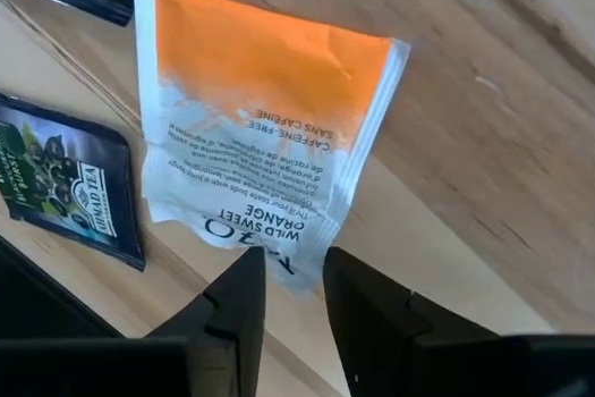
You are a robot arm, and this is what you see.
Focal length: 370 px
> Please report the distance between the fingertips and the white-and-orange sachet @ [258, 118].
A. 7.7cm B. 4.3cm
B.
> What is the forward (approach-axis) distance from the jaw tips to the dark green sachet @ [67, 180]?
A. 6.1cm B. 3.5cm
B.
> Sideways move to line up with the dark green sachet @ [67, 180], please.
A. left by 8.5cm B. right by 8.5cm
A.
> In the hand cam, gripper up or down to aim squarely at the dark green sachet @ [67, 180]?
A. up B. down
A.
